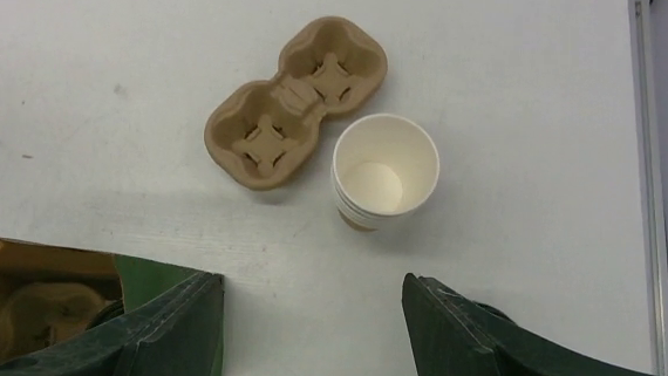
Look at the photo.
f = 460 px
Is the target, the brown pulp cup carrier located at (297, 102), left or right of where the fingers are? left
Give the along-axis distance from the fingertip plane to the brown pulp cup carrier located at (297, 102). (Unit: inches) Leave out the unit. 12
